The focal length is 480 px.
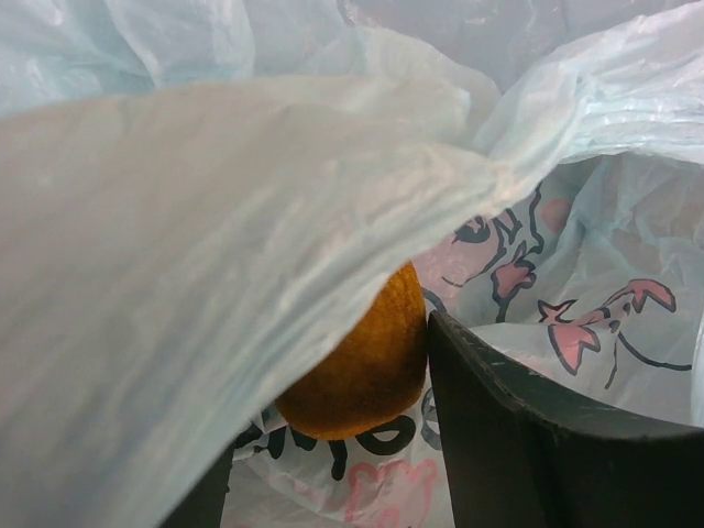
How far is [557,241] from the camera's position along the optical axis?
21.5 cm

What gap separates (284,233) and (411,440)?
3.33 inches

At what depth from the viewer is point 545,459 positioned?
63 millimetres

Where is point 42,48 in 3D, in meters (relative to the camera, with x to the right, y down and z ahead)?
(-0.107, -0.074, 0.161)

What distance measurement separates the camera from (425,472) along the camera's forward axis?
0.163 m

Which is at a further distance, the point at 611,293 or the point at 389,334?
the point at 611,293

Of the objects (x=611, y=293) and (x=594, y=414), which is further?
(x=611, y=293)

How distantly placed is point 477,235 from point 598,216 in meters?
0.053

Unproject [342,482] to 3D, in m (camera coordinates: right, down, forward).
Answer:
(-0.003, 0.075, 0.163)

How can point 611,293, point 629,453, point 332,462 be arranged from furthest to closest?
1. point 611,293
2. point 332,462
3. point 629,453

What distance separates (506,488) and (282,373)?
0.066 m

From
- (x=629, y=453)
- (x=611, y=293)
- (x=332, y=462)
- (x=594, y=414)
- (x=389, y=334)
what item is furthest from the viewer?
(x=611, y=293)

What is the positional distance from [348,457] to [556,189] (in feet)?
0.486

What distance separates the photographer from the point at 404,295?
132 mm

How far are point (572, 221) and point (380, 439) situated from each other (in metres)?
0.132

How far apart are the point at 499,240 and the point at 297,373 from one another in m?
0.124

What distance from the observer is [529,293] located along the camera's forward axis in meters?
0.207

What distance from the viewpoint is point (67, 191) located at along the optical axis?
0.451ft

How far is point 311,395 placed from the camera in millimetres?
123

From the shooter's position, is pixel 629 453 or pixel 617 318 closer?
pixel 629 453

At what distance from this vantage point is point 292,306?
0.123 m

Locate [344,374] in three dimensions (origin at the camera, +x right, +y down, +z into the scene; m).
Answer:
(-0.002, 0.029, 0.123)

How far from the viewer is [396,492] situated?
16.3cm
